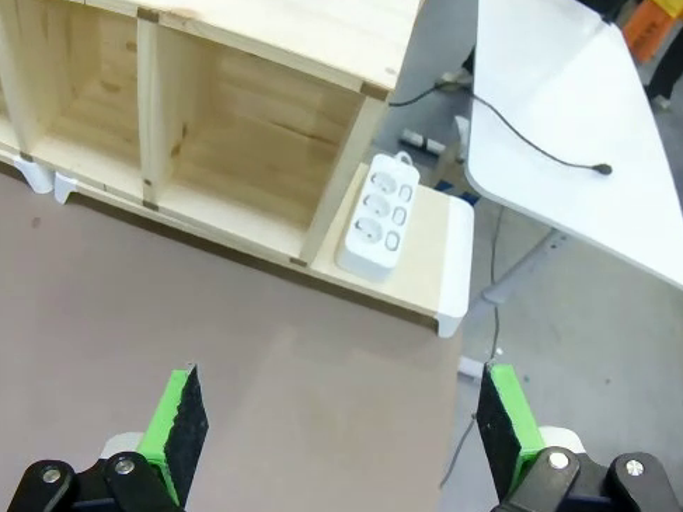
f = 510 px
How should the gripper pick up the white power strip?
Grip it gently across its narrow sides and lift it straight up off the wooden ledge.

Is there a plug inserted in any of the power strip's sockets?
No, the sockets are empty.

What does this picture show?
Two green and black gripper fingers face a light wooden shelf unit with a white power strip on its end ledge, beside a white table with a dark cable on it.

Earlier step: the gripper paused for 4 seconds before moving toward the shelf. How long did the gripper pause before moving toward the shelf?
It paused for 4 seconds.

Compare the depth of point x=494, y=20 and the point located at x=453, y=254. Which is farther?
Point x=494, y=20 is the farther one.

